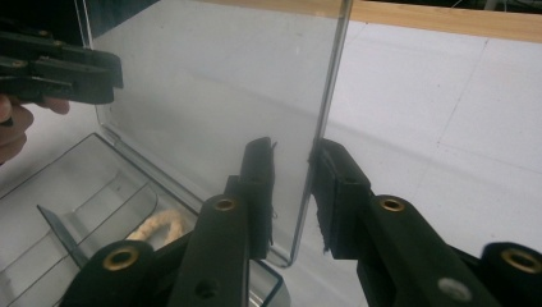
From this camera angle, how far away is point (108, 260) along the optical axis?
58mm

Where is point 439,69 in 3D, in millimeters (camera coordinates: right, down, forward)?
(152, -75, 249)

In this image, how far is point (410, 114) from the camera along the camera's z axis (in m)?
0.22

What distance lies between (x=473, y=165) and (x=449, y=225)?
51 mm

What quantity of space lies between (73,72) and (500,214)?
0.26 meters

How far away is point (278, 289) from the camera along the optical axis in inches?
4.43

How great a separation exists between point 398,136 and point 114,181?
0.757 feet

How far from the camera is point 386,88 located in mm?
245

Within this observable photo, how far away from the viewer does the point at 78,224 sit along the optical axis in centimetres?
20.9

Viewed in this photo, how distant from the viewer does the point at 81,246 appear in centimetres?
19.5

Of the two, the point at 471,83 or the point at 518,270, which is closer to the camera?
the point at 518,270

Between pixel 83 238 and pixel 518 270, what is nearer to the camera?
pixel 518 270

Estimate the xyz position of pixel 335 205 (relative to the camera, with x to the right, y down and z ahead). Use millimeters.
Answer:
(18, 14, 77)

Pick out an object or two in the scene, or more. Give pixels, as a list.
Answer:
- lid (211, 77)

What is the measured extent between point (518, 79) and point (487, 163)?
0.321 ft

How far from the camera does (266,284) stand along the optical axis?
11.5cm

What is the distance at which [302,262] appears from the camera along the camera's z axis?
161mm

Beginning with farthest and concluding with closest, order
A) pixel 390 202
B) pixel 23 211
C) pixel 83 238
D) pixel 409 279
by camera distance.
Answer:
pixel 23 211 → pixel 83 238 → pixel 390 202 → pixel 409 279
